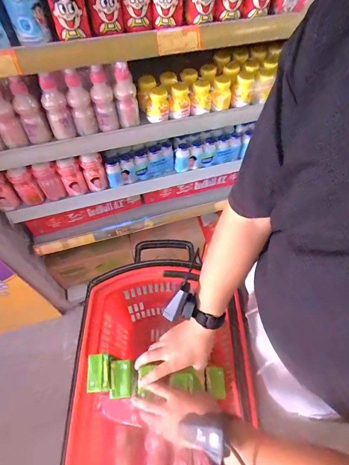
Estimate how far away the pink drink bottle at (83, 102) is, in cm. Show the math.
Endpoints: (68, 69), (90, 134)
True size ≈ 15.1 cm
Size in pixels = √((90 - 68)² + (134 - 69)²) = 69 px
Focal length ≈ 270 px
Depth = focal length × true size / size in pixels = 270 × 15.1 / 69 = 59.1 cm
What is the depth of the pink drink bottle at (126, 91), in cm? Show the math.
Endpoints: (121, 61), (130, 127)
True size ≈ 15.4 cm
Size in pixels = √((130 - 121)² + (127 - 61)²) = 67 px
Depth = focal length × true size / size in pixels = 270 × 15.4 / 67 = 62.1 cm
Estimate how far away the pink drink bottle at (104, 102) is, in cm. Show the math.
Endpoints: (94, 65), (110, 131)
True size ≈ 15.4 cm
Size in pixels = √((110 - 94)² + (131 - 65)²) = 68 px
Depth = focal length × true size / size in pixels = 270 × 15.4 / 68 = 61.1 cm
